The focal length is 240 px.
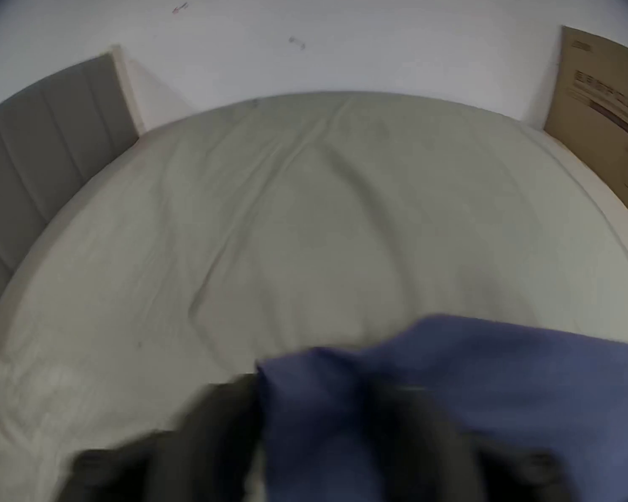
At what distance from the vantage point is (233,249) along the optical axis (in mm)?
164

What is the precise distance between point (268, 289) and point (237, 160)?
0.215 metres

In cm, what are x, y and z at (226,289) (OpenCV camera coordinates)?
(-5.4, 2.3, 14.0)

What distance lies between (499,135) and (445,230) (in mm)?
434

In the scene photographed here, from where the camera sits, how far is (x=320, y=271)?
0.143 m

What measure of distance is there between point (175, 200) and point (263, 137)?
176 millimetres

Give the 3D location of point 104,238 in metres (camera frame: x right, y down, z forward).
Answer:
(-0.238, -0.023, 0.207)

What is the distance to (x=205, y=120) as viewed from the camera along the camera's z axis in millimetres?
542

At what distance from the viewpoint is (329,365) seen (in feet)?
0.375

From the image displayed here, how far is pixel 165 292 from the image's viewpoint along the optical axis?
142 mm

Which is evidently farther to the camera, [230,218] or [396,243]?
[230,218]

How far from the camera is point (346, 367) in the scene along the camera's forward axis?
113 mm

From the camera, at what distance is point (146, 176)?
12.42 inches

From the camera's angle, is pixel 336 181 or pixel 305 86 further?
pixel 305 86

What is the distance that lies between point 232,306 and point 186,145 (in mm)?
397

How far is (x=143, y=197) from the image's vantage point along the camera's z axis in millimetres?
255

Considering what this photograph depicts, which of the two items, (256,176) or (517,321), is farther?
(256,176)

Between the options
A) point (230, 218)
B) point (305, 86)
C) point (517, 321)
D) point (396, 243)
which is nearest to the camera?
point (517, 321)

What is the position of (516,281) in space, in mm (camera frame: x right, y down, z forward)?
(139, 16, 125)

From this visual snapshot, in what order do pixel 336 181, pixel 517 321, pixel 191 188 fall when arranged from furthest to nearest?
pixel 191 188, pixel 336 181, pixel 517 321

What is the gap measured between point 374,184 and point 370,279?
0.362 feet

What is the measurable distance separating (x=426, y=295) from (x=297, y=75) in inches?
29.35

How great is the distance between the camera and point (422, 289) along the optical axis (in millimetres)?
128
